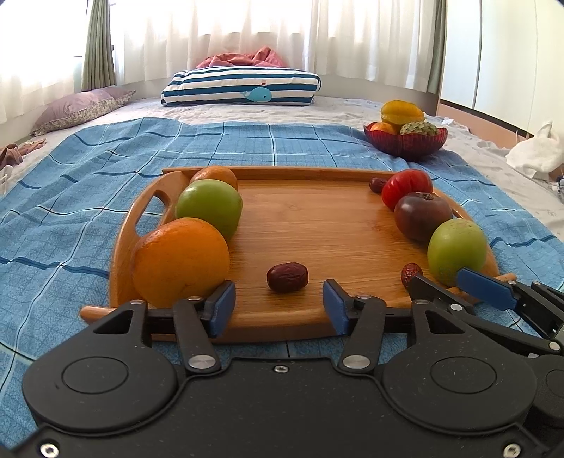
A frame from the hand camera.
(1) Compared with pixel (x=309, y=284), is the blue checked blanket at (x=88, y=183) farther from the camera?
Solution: yep
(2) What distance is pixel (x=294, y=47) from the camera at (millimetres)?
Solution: Pixel (x=294, y=47) is at a depth of 1389 millimetres.
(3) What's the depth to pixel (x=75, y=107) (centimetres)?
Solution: Pixel (x=75, y=107) lies at roughly 87.5 centimetres from the camera.
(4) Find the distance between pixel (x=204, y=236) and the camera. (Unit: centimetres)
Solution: The camera is separated from pixel (x=204, y=236) by 14.4 centimetres.
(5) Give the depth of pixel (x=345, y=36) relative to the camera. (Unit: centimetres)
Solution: Looking through the camera, pixel (x=345, y=36) is about 134.3 centimetres away.
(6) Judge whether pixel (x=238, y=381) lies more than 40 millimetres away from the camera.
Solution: yep
